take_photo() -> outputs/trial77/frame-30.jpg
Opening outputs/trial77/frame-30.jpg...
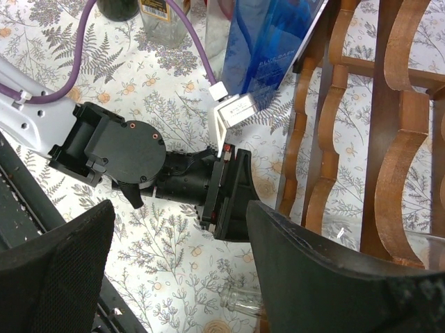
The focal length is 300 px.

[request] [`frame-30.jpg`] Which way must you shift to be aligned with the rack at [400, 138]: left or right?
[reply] In the photo, the rack at [400, 138] is found to the right of the gripper.
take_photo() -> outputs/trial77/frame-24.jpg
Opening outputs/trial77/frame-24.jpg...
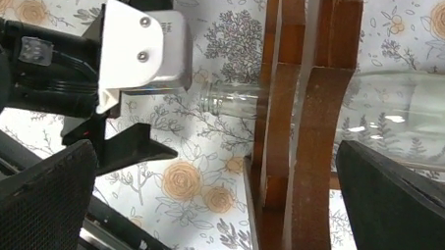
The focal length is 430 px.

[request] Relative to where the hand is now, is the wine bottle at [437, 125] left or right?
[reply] The side of the gripper that the wine bottle at [437, 125] is on is the right.
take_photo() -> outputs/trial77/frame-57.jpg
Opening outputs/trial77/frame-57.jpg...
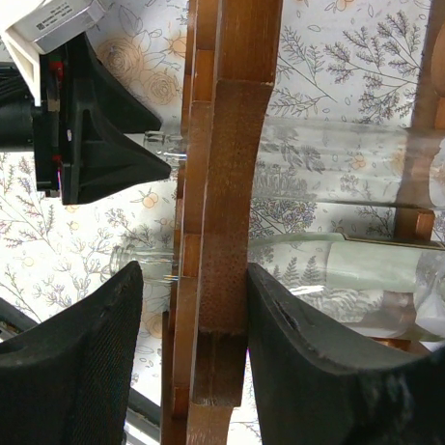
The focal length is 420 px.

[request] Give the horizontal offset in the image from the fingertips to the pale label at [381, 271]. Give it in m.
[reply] To be in line with the pale label at [381, 271], the fingertips should slide 0.156 m right.
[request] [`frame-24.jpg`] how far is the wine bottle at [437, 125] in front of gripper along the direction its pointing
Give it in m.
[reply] Moving straight along its axis, the tool tip reaches the level of the wine bottle at [437, 125] after 0.127 m.
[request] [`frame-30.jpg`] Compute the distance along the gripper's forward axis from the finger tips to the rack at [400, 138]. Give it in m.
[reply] Measured along the approach axis, the fingertips are short of the rack at [400, 138] by 0.040 m.
